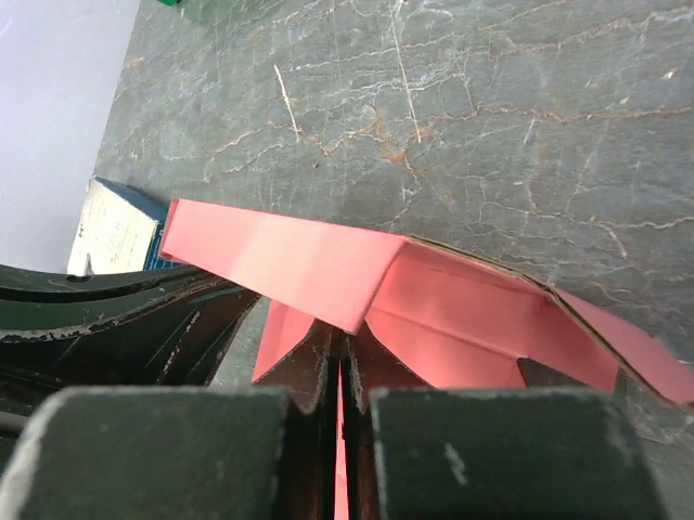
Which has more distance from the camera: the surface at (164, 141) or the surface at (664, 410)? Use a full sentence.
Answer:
Comparing the surface at (664, 410) with the surface at (164, 141), the object at greater depth is the surface at (164, 141).
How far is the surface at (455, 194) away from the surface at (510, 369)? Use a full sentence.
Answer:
The direct distance between the surface at (455, 194) and the surface at (510, 369) works out to 2.8in.
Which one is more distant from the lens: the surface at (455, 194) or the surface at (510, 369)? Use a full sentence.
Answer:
Of the pair the surface at (455, 194) and the surface at (510, 369), the one farther out is the surface at (455, 194).
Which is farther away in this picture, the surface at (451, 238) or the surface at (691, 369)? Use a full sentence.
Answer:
When the surface at (451, 238) and the surface at (691, 369) are compared by camera distance, the farther is the surface at (451, 238).
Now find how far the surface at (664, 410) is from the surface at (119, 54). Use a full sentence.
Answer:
The vector from the surface at (119, 54) to the surface at (664, 410) has a length of 26.2in.
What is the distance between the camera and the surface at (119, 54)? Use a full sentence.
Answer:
From where the picture was taken, the surface at (119, 54) is about 21.9in away.
